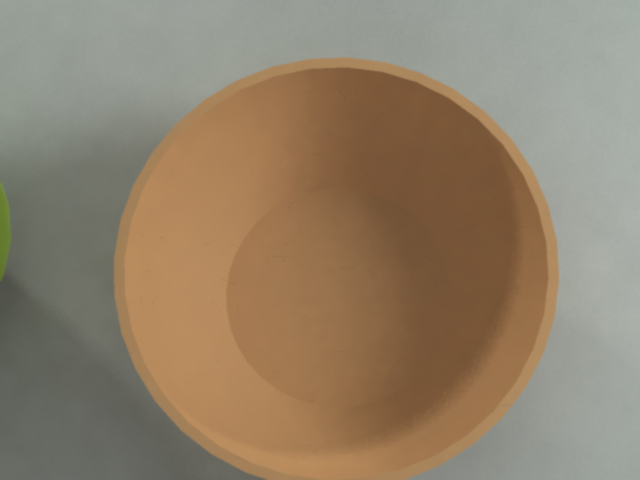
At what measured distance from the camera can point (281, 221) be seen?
2.176 feet

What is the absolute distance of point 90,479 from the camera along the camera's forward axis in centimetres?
65.0

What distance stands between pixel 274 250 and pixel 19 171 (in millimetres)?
82

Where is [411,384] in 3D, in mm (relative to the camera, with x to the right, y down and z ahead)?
(27, 42, 649)

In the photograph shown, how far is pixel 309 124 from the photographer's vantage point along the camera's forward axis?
656 millimetres

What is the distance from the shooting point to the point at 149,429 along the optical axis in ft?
2.14

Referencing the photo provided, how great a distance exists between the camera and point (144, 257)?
63.7 cm

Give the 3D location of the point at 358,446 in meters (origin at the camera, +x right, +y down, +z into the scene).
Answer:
(0.011, 0.059, 0.634)

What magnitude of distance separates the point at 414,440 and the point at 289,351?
0.161ft

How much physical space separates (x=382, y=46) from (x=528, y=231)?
83mm

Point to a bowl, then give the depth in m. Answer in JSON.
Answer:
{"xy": [336, 272], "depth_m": 0.659}

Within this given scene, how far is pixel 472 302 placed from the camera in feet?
2.13

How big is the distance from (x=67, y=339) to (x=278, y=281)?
0.212 ft

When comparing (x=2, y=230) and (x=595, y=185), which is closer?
(x=2, y=230)

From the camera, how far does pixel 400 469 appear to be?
61.0 centimetres

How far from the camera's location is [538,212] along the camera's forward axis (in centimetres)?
62.7
